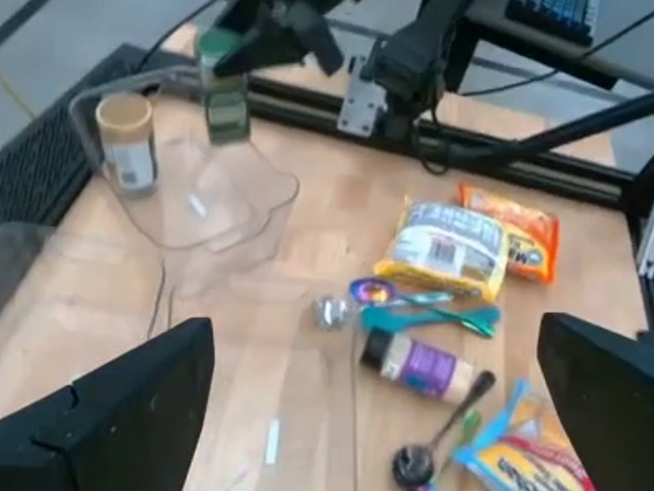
wrist-cam vertical offset from the gripper axis to the green-lidded spice jar at (x=225, y=91) = Up: 0.014m
the green-lidded spice jar at (x=225, y=91) horizontal side vs hand = Left
the green-lidded spice jar at (x=225, y=91) along-axis offset from the gripper tips = 0.424m
